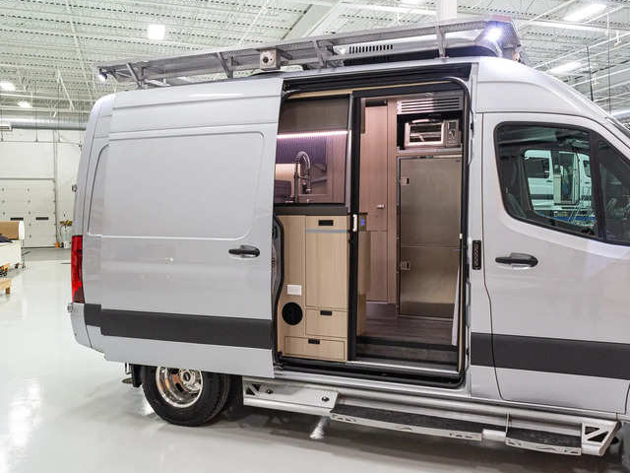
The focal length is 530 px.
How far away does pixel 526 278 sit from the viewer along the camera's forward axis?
105 inches

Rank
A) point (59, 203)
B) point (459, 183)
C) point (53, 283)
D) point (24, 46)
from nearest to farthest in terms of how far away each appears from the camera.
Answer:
point (459, 183) → point (53, 283) → point (24, 46) → point (59, 203)

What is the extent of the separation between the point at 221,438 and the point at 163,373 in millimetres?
602

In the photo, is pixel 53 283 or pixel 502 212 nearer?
pixel 502 212

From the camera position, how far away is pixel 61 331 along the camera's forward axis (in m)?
6.49

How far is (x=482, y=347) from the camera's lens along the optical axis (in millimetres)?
2760

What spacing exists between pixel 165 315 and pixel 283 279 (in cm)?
78

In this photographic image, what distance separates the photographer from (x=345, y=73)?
125 inches

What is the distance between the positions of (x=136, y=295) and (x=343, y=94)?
184cm

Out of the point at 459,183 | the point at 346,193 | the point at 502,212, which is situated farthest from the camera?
the point at 459,183

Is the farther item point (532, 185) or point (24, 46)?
point (24, 46)

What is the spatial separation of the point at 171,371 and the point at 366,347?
1.35 metres

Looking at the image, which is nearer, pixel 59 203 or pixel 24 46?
pixel 24 46

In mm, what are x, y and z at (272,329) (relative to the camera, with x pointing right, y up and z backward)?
(-255, -555, -3148)

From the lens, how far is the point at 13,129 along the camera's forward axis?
18.8m

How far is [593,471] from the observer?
291cm

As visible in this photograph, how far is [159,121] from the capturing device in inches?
137

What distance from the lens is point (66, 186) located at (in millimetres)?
20247

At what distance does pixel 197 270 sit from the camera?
3261 mm

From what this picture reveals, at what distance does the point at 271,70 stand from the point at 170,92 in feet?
2.37

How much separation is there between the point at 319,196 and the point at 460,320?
1201 mm

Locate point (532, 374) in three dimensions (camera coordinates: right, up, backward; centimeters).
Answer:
(111, -71, -268)

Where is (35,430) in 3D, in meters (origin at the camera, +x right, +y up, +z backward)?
(-1.89, -1.31, -3.59)
